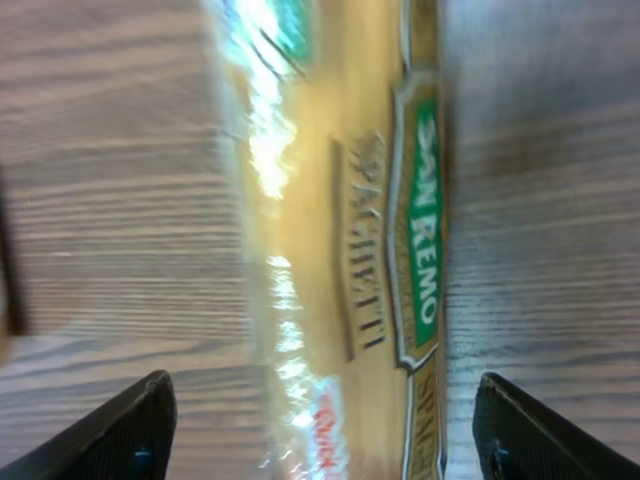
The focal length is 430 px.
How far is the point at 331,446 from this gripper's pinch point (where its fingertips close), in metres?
0.012

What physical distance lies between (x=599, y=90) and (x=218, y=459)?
226 mm

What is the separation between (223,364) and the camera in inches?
7.77

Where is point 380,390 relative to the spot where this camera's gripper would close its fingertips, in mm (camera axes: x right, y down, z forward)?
(13, 0, 4)

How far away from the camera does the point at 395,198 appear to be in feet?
0.311

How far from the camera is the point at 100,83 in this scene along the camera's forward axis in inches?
6.53

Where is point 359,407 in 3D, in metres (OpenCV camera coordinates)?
(0.009, 0.038, 0.097)

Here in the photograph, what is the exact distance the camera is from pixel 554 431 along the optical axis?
6.6cm

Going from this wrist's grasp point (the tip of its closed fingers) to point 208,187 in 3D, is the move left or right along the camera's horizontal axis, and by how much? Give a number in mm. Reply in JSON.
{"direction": "left", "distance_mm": 44}

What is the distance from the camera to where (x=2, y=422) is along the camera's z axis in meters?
0.264

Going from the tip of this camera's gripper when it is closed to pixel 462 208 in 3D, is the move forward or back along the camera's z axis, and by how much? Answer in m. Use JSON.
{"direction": "forward", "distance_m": 0.050}

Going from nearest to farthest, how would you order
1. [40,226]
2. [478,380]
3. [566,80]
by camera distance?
[566,80]
[478,380]
[40,226]

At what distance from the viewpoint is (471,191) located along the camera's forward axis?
14.2 centimetres

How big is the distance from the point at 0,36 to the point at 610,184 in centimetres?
22.8

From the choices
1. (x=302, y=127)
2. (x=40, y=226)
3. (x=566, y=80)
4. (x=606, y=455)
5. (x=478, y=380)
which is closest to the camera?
(x=606, y=455)

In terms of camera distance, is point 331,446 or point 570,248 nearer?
point 331,446

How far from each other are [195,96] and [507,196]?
0.374 feet

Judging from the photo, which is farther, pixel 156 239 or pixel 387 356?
pixel 156 239

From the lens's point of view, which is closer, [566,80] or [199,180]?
[566,80]

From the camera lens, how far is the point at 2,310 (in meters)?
0.211

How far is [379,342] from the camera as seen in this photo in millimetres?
97

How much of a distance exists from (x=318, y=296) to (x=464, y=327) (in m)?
0.089

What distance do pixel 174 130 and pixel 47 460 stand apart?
0.422 ft

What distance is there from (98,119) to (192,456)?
0.562ft

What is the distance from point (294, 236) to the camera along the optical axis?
0.088 metres

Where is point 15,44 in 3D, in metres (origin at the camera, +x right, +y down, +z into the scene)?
(-0.121, -0.077, 0.170)

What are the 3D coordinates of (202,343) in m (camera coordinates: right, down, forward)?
(-0.053, 0.047, 0.197)
